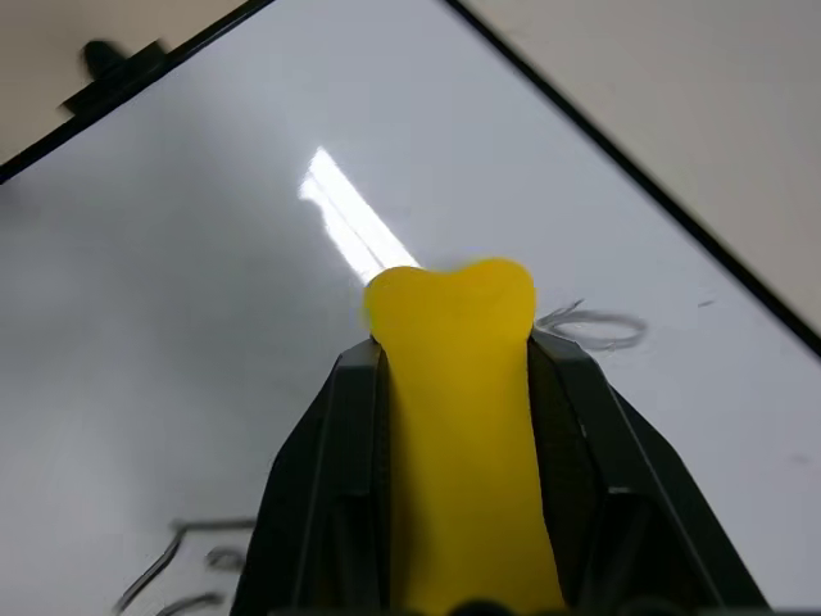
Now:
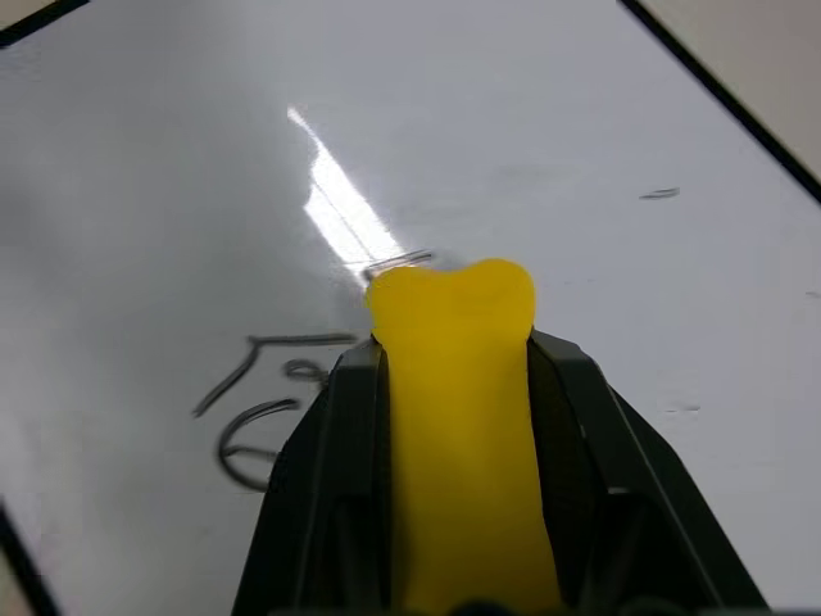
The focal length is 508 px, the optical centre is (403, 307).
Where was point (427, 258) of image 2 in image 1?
hidden
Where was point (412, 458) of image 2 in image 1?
moved
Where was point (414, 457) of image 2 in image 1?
moved
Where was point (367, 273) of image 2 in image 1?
hidden
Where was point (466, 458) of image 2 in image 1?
moved
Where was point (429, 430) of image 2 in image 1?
moved
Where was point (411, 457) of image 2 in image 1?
moved
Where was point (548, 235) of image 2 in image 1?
hidden
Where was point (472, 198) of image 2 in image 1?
hidden
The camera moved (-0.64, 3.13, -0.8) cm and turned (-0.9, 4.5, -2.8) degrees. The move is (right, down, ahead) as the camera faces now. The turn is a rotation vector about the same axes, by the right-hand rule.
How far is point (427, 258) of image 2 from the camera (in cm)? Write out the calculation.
Same point in image 1: hidden, so can't triangulate
Depth ≈ 13.0 cm
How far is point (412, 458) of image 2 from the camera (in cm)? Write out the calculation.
Same point in image 1: it moved, so can't triangulate
Depth ≈ 8.1 cm
